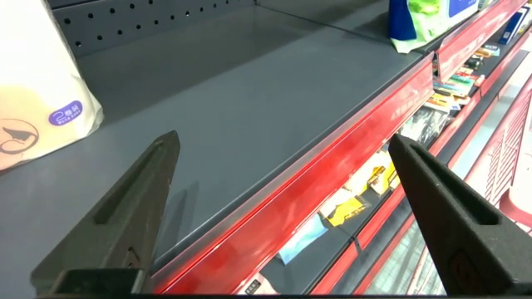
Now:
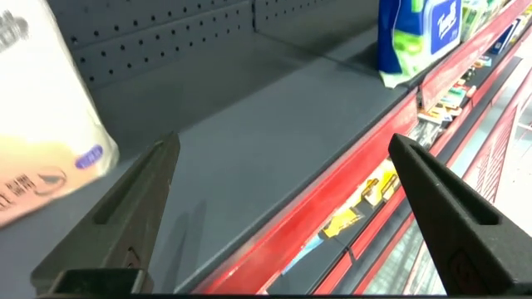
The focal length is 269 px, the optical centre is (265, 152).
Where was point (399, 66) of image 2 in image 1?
[413, 29]
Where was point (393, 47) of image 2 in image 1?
[408, 7]
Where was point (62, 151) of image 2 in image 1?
[32, 103]
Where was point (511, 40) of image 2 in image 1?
[519, 30]
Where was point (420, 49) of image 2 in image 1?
[437, 10]
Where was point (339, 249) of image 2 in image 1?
[345, 238]
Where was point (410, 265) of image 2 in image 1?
[416, 259]
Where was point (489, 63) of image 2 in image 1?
[497, 53]
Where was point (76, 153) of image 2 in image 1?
[49, 106]
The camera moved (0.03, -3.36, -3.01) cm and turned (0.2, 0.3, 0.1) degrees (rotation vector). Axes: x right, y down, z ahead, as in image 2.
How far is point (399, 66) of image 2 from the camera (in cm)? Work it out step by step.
Match in image 1: (413, 29)
Lens distortion: small
With the camera's turn undone = (413, 29) rotated by (-0.2, -0.3, -0.1) degrees = (411, 30)
Parallax in y = 30 − 66 = -36 px
Pixels from centre = 30 − 152 = -122 px
Depth = (focal length × move down − pixels from centre × move ahead) / parallax = (269 × (-3.36) − (-122) × (-3.01)) / (-36) = (-903.84 − 367.22) / (-36) = -1271.06 / (-36) = 35.3 cm
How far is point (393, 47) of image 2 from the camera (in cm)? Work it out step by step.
Match in image 1: (408, 7)
Lens distortion: small
With the camera's turn undone = (408, 7) rotated by (-0.2, -0.3, -0.1) degrees = (406, 8)
Parallax in y = 8 − 47 = -39 px
Pixels from centre = 8 − 152 = -144 px
Depth = (focal length × move down − pixels from centre × move ahead) / parallax = (269 × (-3.36) − (-144) × (-3.01)) / (-39) = (-903.84 − 433.44) / (-39) = -1337.28 / (-39) = 34.3 cm
